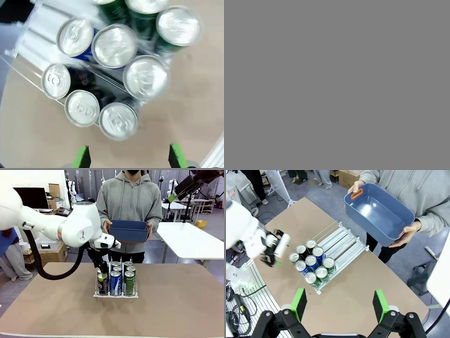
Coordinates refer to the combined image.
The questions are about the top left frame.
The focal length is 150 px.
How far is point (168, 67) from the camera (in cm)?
30.3
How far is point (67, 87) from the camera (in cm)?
19.3
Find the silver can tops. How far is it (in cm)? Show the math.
Position in the image: (118, 120)
Opposite edges: (98, 121), (137, 121)
Apparent size = 137 - 98 = 39 px
Real size: about 5.3 cm
Distance from the camera = focal length * real size / apparent size = 150 * 5.3 / 39 = 20.4 cm
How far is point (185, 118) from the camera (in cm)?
32.1
